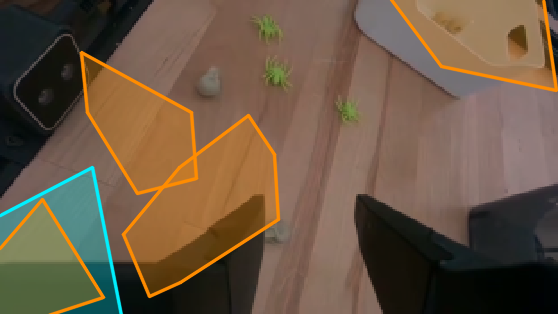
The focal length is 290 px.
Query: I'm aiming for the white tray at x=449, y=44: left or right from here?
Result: For the white tray at x=449, y=44, it's right.
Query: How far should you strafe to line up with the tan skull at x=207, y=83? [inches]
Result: About 2.6 in left.
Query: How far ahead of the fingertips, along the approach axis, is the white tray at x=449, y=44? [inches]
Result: About 8.5 in along the axis.
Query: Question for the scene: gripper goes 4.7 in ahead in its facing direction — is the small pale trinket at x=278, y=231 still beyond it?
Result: No.
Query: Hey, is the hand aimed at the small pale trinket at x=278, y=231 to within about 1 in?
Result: No.
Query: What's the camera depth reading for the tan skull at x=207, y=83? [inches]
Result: 8.2 in, roughly.
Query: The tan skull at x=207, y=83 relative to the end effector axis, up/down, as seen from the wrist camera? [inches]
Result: Approximately 1.3 in up.
